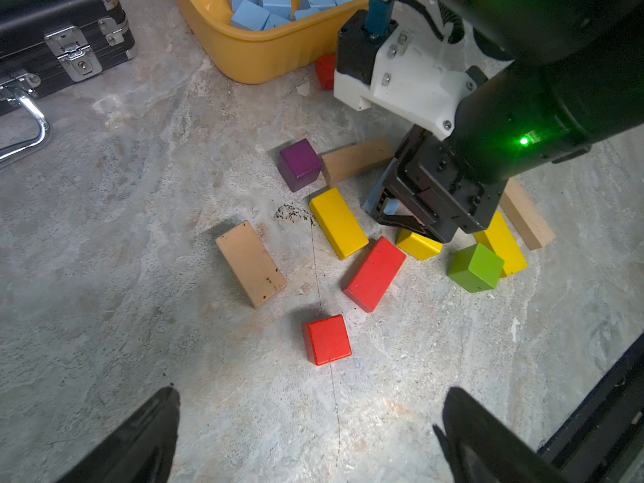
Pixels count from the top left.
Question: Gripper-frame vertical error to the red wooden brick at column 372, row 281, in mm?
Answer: Down 53 millimetres

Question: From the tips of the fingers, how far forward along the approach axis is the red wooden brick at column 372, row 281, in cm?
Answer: Approximately 14.0 centimetres

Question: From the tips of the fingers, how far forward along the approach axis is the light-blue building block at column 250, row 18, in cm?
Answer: Approximately 28.4 centimetres

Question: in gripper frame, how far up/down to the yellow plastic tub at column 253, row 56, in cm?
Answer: Up 11.2 centimetres

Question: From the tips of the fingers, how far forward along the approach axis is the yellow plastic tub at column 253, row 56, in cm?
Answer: Approximately 23.9 centimetres

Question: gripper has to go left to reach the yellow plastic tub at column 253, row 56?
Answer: Yes

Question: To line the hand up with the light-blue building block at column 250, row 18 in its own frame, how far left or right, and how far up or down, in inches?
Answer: Left 2.4 inches / up 5.8 inches

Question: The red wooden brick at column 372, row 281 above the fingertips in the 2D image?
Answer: Yes

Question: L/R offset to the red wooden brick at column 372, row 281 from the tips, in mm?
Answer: Right 54 millimetres

